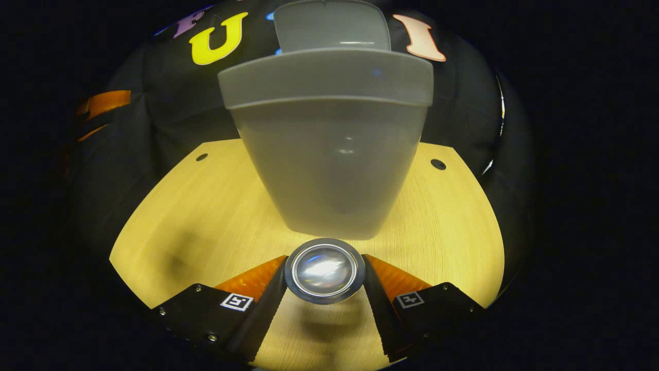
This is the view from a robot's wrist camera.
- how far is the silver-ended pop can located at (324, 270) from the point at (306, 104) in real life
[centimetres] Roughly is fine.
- ~14 centimetres.
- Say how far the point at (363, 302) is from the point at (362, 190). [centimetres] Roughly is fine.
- ~19 centimetres.
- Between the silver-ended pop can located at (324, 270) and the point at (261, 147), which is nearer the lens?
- The silver-ended pop can located at (324, 270).
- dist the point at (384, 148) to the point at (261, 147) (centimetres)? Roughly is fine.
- ~11 centimetres.
